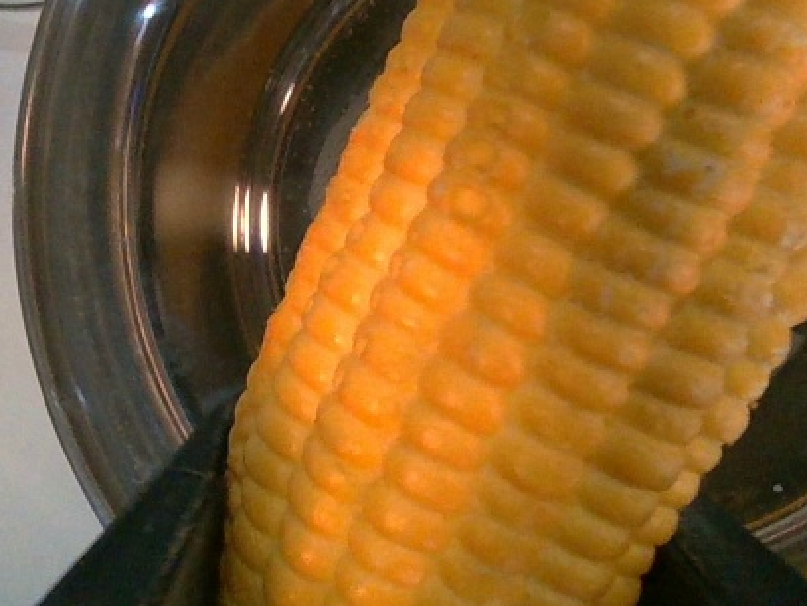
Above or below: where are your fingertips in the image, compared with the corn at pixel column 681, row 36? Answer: The fingertips appear below the corn at pixel column 681, row 36 in the image.
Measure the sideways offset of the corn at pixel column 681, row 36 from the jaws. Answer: Approximately 20 mm right.
